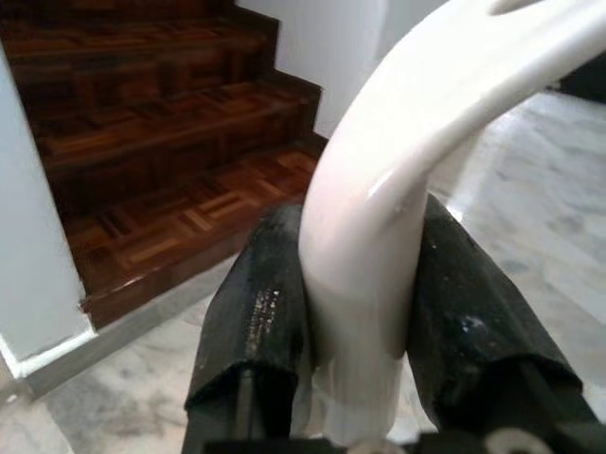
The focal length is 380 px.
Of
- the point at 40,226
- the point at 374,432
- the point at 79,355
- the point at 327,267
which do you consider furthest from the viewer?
the point at 79,355

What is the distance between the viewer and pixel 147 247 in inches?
34.76

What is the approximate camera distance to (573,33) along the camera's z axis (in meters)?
0.071

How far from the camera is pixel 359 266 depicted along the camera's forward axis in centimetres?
5.9

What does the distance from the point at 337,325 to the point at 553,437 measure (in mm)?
68

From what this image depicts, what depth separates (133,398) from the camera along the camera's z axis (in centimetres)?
79.5

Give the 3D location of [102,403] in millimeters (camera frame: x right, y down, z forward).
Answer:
(-411, 371, 781)

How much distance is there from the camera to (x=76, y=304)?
74.4 centimetres

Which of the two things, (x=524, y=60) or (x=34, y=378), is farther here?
(x=34, y=378)

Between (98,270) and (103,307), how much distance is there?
8.5cm

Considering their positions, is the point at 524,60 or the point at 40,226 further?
the point at 40,226

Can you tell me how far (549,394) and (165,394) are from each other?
2.878ft

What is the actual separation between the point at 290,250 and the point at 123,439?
33.82 inches

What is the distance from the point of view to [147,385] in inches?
32.23

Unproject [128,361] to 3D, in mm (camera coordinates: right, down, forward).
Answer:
(-392, 312, 853)

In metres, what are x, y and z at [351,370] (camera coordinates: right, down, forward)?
(0.009, 0.028, 0.073)

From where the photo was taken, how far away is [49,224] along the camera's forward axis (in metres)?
0.624

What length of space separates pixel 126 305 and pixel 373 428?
2.764 feet

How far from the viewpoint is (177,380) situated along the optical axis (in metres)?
0.832

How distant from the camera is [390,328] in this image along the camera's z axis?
0.223 feet

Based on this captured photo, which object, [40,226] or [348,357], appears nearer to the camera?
[348,357]

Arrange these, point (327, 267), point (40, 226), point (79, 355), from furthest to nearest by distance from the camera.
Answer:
1. point (79, 355)
2. point (40, 226)
3. point (327, 267)
